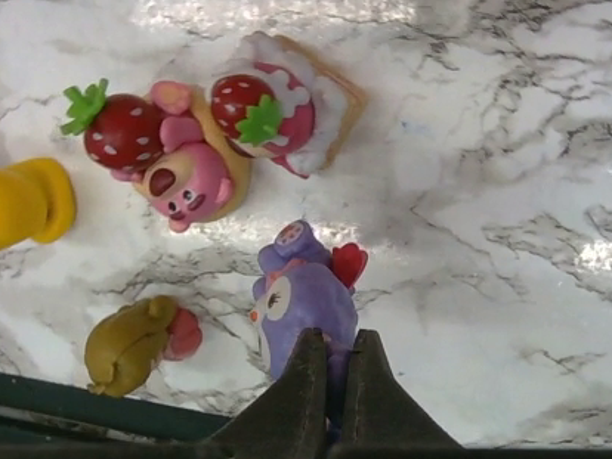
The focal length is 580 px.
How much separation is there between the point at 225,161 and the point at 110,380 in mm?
106

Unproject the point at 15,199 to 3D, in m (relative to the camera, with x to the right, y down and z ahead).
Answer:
(-0.127, -0.013, 0.270)

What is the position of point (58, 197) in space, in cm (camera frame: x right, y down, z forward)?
(-11.9, -1.5, 29.5)

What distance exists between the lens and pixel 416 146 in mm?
240

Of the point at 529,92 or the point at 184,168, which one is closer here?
the point at 529,92

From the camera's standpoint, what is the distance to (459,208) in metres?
0.240

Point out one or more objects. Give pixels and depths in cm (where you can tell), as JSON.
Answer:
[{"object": "purple toy", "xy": [299, 292]}, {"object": "strawberry toy", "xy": [210, 142], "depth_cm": 24.9}]

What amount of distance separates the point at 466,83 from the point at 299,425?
0.590 ft

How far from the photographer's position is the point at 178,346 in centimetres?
29.1

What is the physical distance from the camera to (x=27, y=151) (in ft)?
1.014

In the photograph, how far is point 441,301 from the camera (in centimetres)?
25.2

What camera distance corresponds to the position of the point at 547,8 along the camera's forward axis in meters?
0.211

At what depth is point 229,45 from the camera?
0.258 meters

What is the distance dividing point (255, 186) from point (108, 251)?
9.1cm

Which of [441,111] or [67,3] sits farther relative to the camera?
[67,3]

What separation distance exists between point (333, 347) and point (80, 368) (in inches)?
9.97

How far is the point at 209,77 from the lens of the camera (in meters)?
0.265

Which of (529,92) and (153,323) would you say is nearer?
(529,92)
